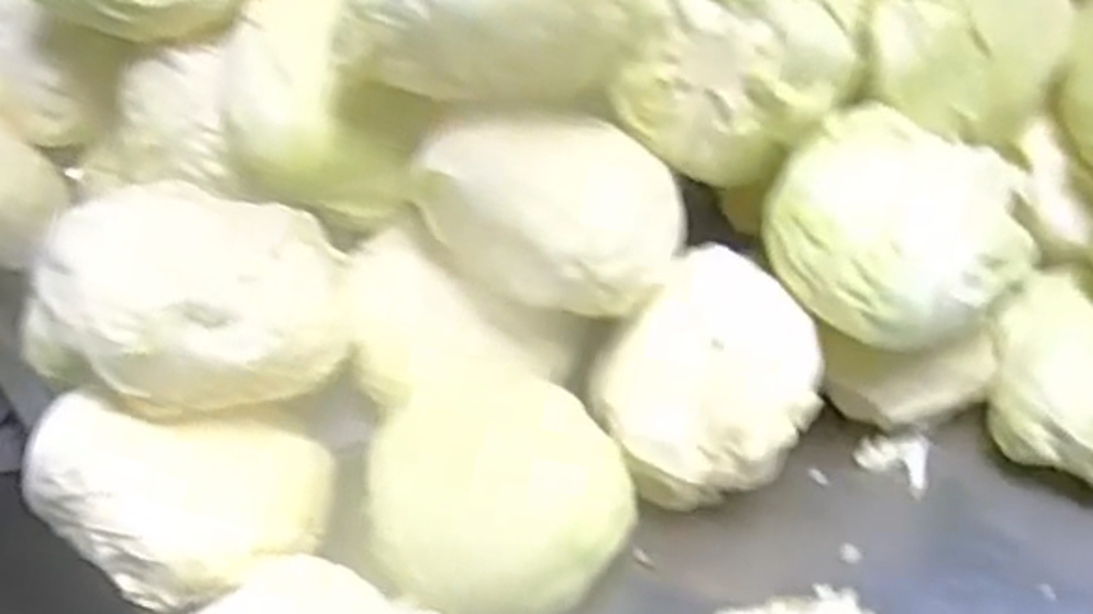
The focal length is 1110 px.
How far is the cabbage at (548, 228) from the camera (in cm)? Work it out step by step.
Endpoints: (413, 204), (684, 204)
True size ≈ 16.1 cm
Apparent size = 684 − 413 = 271 px
Distance = focal length × true size / apparent size = 1110 × 16.1 / 271 = 65.9 cm
